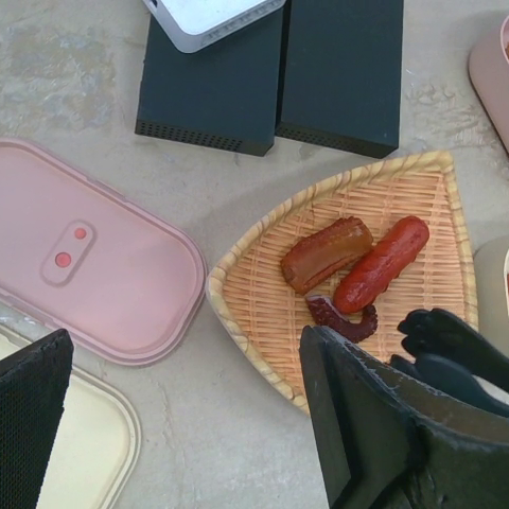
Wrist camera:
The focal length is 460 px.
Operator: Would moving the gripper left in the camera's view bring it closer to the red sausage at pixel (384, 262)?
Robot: No.
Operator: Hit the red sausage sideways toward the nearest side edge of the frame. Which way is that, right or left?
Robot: Right.
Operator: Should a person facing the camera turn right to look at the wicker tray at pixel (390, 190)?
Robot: No.
